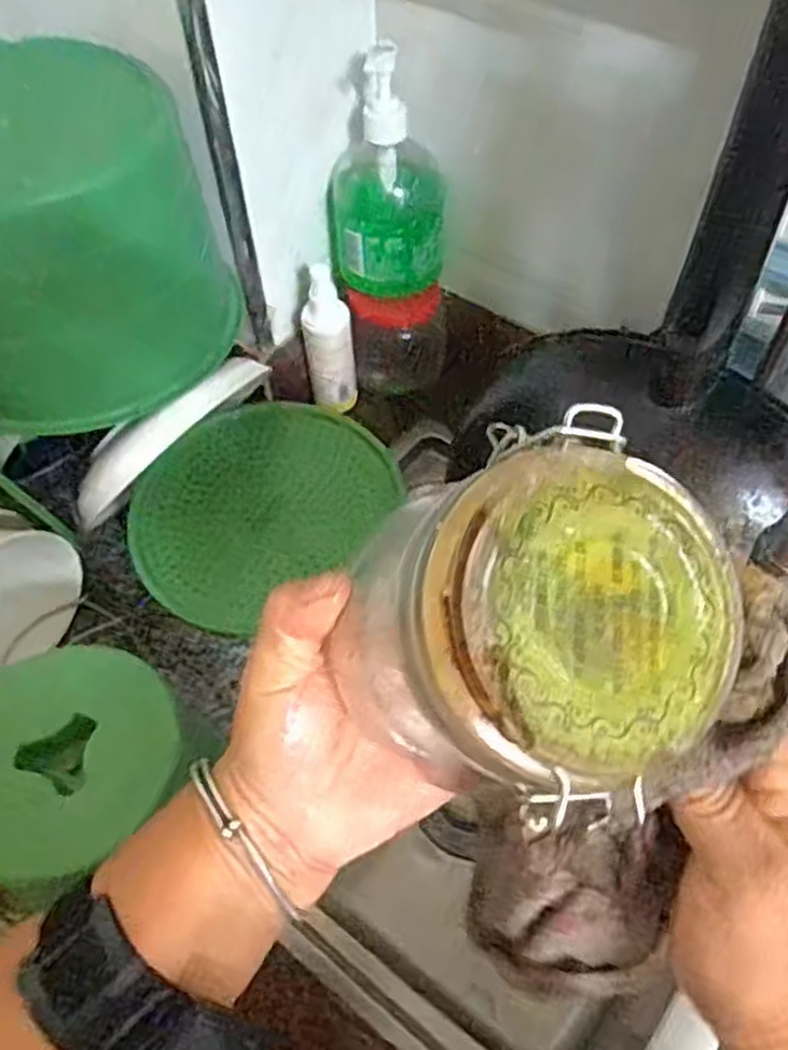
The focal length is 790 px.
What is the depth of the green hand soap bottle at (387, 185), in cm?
57.5
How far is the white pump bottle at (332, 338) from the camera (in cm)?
64.8
